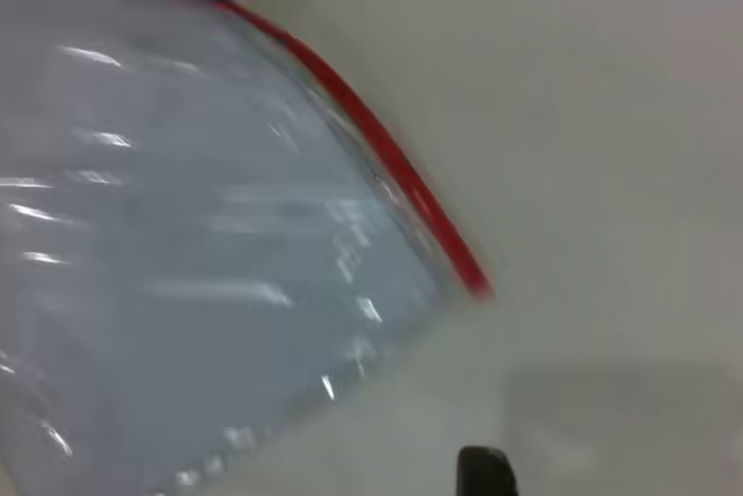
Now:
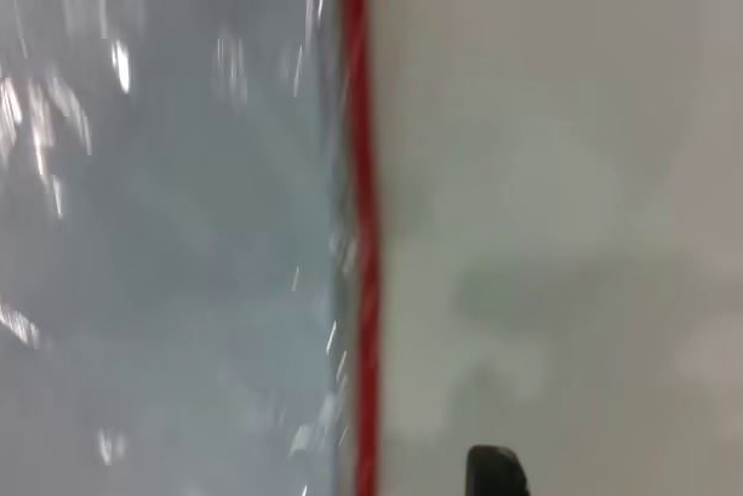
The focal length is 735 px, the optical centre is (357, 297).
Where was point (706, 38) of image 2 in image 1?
out of view
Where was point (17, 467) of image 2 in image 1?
[43, 394]
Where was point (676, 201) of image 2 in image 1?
[548, 44]
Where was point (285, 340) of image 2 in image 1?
[251, 233]
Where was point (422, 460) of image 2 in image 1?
[387, 308]
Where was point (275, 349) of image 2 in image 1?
[245, 243]
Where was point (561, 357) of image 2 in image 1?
[485, 194]
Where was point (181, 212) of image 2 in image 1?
[145, 148]
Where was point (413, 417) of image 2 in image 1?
[373, 274]
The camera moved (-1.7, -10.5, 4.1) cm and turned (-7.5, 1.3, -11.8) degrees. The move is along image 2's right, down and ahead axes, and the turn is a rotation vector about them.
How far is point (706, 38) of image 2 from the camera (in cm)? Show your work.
In image 1: out of view, so can't triangulate
Estimated depth ≈ 28.5 cm
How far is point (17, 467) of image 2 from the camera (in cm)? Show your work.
In image 1: (43, 394)
Lens distortion: small
Without the rotation = (43, 394) rotated by (7.5, -1.3, 11.8) degrees = (21, 230)
Shift in y = 230 − 467 = -237 px
Pixels from centre = 230 − 297 = -67 px
Depth = (focal length × move down − pixels from centre × move ahead) / shift = (735 × (-10.5) − (-67) × 4.1) / (-237) = (-7717.5 − (-274.7)) / (-237) = -7442.8 / (-237) = 31.4 cm
